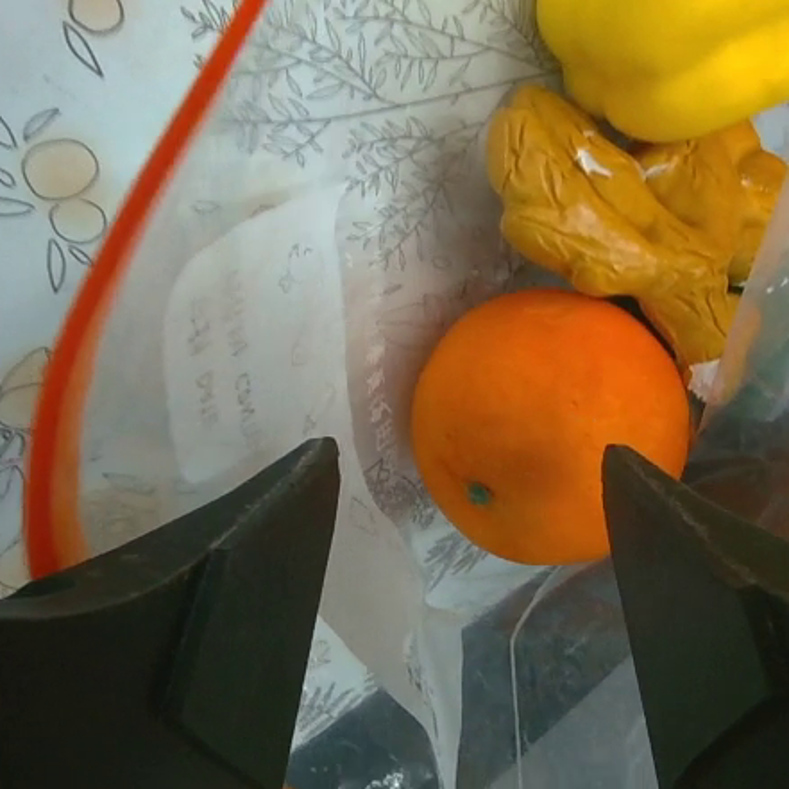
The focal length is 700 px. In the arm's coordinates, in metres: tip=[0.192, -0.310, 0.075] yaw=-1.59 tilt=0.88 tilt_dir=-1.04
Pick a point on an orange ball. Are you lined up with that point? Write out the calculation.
Orange ball: at (546, 378)
Where the gripper would land, going straight down: (315, 372)
Error right in the picture ≈ 0.034 m
Error up in the picture ≈ 0.003 m
Picture right, in the arm's axes = (cos(yaw), sin(yaw)) = (cos(-1.59), sin(-1.59)) = (-0.019, -1.000)
Picture up, in the arm's axes = (-sin(yaw), cos(yaw)) = (1.000, -0.019)
Move = error right × picture right + error up × picture up = 0.034 × (-0.019, -1.000) + 0.003 × (1.000, -0.019) = (0.002, -0.034) m
Goal = tip + move = (0.192, -0.310) + (0.002, -0.034) = (0.194, -0.344) m
Distance to move = √(0.002² + (-0.034)²) = 0.034 m
Lined up (within 0.02 m)? 0.034 ≥ 0.02, so no
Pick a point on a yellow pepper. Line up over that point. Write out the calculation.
Yellow pepper: at (680, 34)
Where the gripper would land, going straight down: (315, 372)
Error right in the picture ≈ 0.078 m
Error up in the picture ≈ 0.080 m
Picture right, in the arm's axes = (cos(yaw), sin(yaw)) = (cos(-1.59), sin(-1.59)) = (-0.019, -1.000)
Picture up, in the arm's axes = (-sin(yaw), cos(yaw)) = (1.000, -0.019)
Move = error right × picture right + error up × picture up = 0.078 × (-0.019, -1.000) + 0.080 × (1.000, -0.019) = (0.079, -0.080) m
Goal = tip + move = (0.192, -0.310) + (0.079, -0.080) = (0.271, -0.390) m
Distance to move = √(0.079² + (-0.080)²) = 0.112 m
Lined up before moving (within 0.02 m)? 0.112 ≥ 0.02, so no
